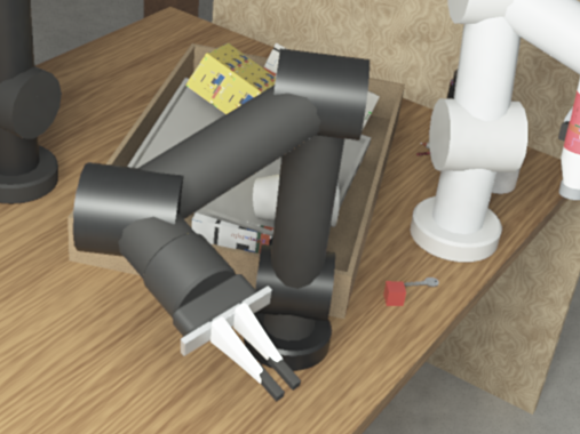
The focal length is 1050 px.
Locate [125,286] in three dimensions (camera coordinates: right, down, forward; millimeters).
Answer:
(-229, 96, 1459)

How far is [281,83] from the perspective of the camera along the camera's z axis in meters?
1.068

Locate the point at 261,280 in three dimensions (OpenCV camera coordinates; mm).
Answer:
(-35, 78, 1290)

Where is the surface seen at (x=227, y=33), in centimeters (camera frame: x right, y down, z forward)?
(-13.0, -37.9, 216.9)

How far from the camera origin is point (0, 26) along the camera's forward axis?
145.3 cm

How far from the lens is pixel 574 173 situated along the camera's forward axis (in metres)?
1.168

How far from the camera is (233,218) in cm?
152.8

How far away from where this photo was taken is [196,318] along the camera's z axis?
944mm

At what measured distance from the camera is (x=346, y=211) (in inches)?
65.42

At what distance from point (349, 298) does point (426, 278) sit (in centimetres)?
14.4

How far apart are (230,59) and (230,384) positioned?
21.62 inches

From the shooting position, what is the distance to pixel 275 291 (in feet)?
4.237

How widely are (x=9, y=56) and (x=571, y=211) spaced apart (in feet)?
3.841

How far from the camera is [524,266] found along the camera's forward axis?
2.231 m

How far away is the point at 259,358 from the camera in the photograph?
1347 mm

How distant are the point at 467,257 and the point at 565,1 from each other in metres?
0.406

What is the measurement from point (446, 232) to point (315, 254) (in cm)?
39.5
